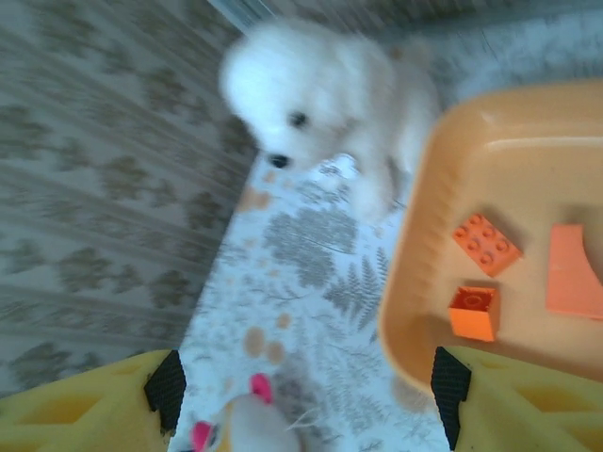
1. To reach the orange brick at (x=491, y=250) starting at the pink-and-yellow plush toy, which would be the wrong way to move in the image, right or left?
left
2. Would the claim 'the pink-and-yellow plush toy sits to the left of the orange brick at (x=491, y=250) from the camera's view' be accurate?
yes
3. If fog creeps into the image from the top edge, which of the pink-and-yellow plush toy or the orange brick at (x=491, y=250) is swallowed first?
the orange brick
4. If the robot collected items in top-down order as shown in the photo, which of the pink-and-yellow plush toy or the orange brick at (x=491, y=250) would be collected earlier?
the orange brick
